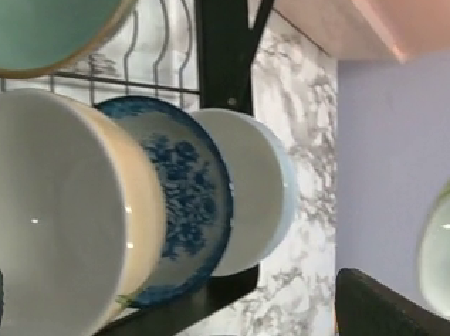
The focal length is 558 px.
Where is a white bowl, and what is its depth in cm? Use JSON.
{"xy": [253, 189], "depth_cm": 37.7}
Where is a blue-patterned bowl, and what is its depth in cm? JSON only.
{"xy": [182, 204], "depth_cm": 34.3}
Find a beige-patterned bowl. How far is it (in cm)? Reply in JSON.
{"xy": [54, 218], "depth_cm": 27.6}
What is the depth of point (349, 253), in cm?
90.8
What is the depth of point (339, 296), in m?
0.146
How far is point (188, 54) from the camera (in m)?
0.464
